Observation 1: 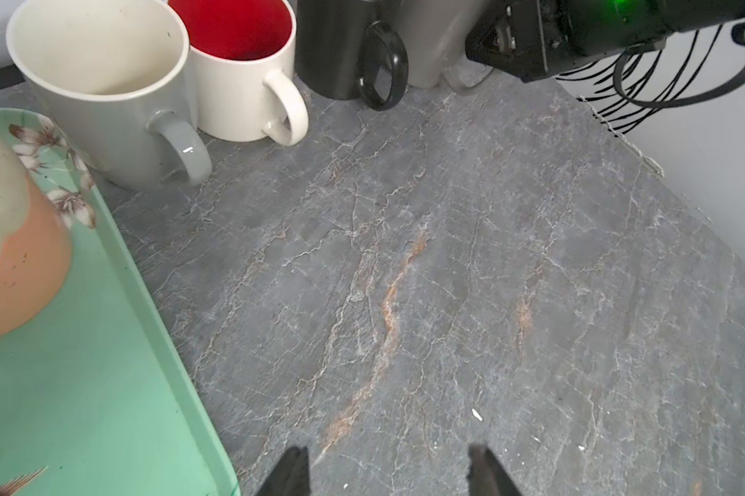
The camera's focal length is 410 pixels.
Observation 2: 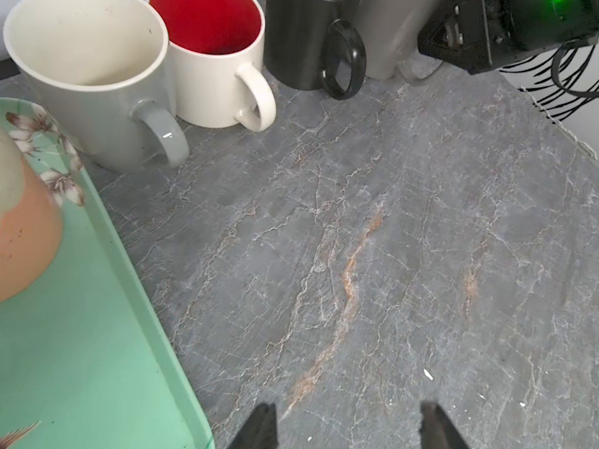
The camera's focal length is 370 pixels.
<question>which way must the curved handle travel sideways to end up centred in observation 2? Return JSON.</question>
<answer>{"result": "right"}</answer>
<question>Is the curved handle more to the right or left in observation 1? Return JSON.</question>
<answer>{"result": "left"}</answer>
